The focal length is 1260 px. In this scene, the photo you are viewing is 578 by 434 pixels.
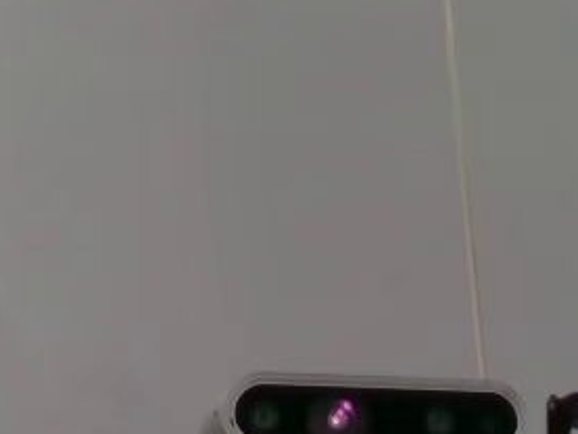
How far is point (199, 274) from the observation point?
0.791 m

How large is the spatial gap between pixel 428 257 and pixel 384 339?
57 mm

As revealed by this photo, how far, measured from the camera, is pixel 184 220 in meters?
0.791

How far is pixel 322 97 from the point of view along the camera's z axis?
79.0cm

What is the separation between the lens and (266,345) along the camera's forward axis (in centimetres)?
78.9

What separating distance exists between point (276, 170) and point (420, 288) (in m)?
0.116

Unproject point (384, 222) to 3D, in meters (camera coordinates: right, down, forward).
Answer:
(0.059, 0.003, 0.787)

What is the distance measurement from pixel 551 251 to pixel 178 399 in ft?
0.813

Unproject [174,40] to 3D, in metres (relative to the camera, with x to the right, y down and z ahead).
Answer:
(-0.071, -0.109, 0.793)

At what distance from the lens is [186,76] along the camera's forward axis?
79.3 cm

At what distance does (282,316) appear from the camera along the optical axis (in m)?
0.789

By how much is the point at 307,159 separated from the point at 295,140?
0.046 feet

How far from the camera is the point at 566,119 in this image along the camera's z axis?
2.575ft

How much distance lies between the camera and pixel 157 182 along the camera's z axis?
2.598ft

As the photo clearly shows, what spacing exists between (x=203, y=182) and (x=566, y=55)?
0.242 m

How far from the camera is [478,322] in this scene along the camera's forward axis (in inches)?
30.90

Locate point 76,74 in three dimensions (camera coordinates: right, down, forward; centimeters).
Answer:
(-12.9, -8.8, 79.4)

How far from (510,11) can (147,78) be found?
23.1 cm
